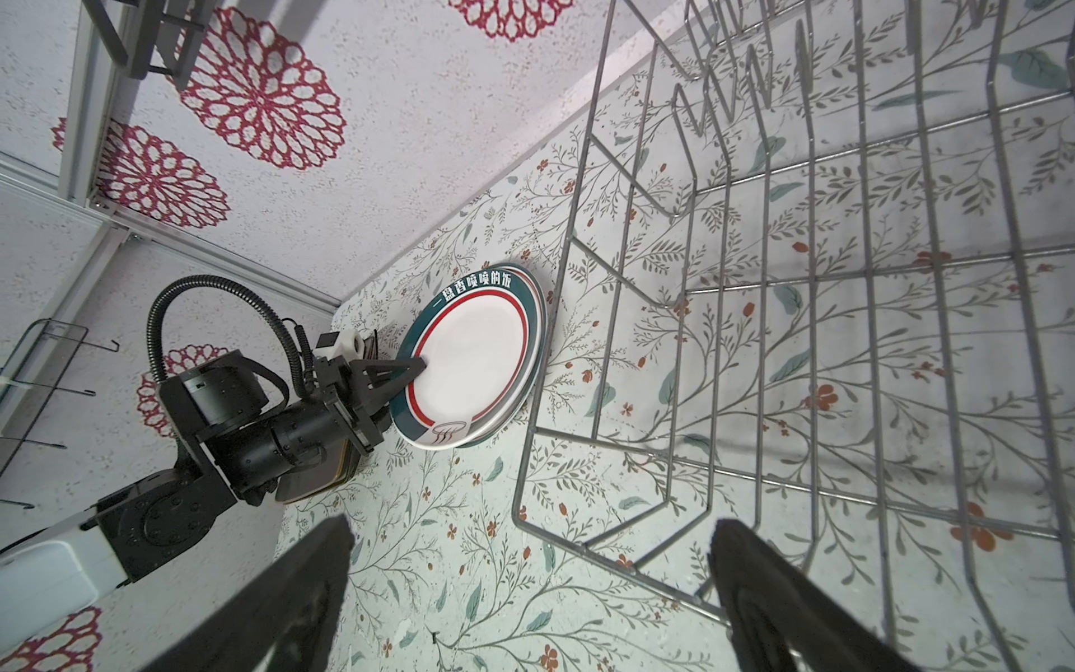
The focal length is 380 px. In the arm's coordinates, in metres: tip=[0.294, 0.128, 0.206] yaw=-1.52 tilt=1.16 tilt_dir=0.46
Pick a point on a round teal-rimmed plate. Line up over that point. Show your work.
Round teal-rimmed plate: pixel (476, 334)
Spot straight below the gripper: (754, 553)
Error right in the picture: about -0.229 m
Error up in the picture: about 0.212 m
Picture right, in the arm's axes = (cos(yaw), sin(yaw)) = (cos(-1.52), sin(-1.52)) = (0.051, -0.999)
Picture up, in the arm's axes = (-sin(yaw), cos(yaw)) = (0.999, 0.051)
Move = error right * picture right + error up * picture up = -0.229 * (0.051, -0.999) + 0.212 * (0.999, 0.051) = (0.200, 0.240) m
Target = tip + move = (0.294, 0.128) + (0.200, 0.240) = (0.494, 0.368) m
Distance to move = sqrt(0.200^2 + 0.240^2) = 0.312 m
Lined up before the move (within 0.02 m)? 0.312 >= 0.02, so no
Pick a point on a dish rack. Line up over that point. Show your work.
Dish rack: pixel (722, 68)
Spot straight below the gripper: (754, 553)
Error right in the picture: about 0.082 m, after correcting for the viewing angle (in raw pixels, the point is left of the landing spot)
Error up in the picture: about 0.374 m
Picture right, in the arm's axes = (cos(yaw), sin(yaw)) = (cos(-1.52), sin(-1.52)) = (0.051, -0.999)
Picture up, in the arm's axes = (-sin(yaw), cos(yaw)) = (0.999, 0.051)
Move = error right * picture right + error up * picture up = 0.082 * (0.051, -0.999) + 0.374 * (0.999, 0.051) = (0.378, -0.063) m
Target = tip + move = (0.294, 0.128) + (0.378, -0.063) = (0.672, 0.065) m
Distance to move = sqrt(0.378^2 + (-0.063)^2) = 0.383 m
Lined up before the move (within 0.02 m)? 0.383 >= 0.02, so no
